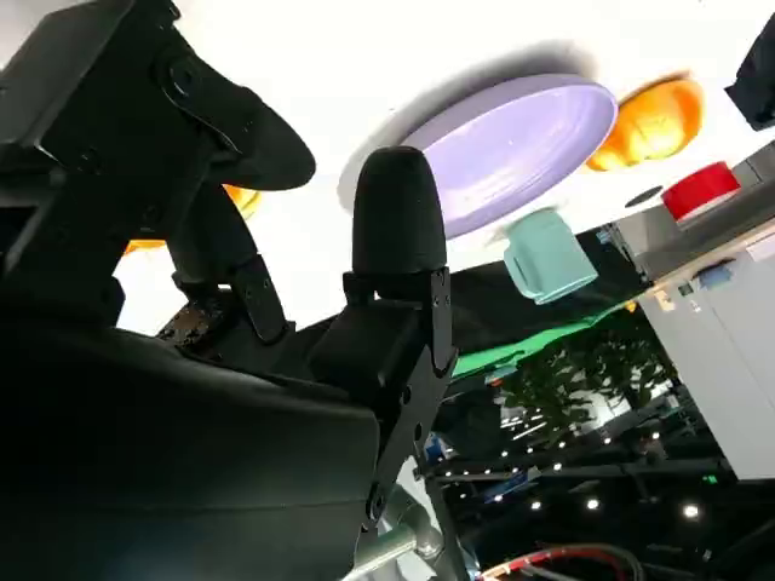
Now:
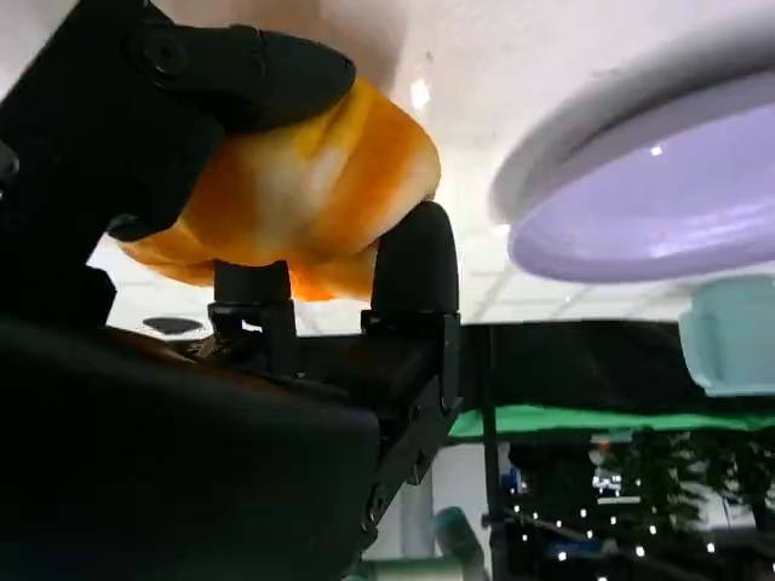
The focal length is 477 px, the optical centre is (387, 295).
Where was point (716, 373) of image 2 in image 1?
[537, 287]
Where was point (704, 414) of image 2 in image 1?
[557, 327]
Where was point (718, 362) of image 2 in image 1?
[536, 279]
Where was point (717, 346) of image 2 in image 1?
[533, 267]
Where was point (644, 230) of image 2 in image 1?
[453, 198]
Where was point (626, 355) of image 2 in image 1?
[487, 298]
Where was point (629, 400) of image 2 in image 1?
[499, 333]
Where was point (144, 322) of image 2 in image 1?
hidden
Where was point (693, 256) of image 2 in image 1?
[490, 207]
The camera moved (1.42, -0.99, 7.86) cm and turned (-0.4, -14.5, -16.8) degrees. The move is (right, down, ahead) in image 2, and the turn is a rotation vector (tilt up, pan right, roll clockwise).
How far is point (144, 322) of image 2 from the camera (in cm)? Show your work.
Same point in image 1: hidden, so can't triangulate
Depth by eye: about 47.3 cm
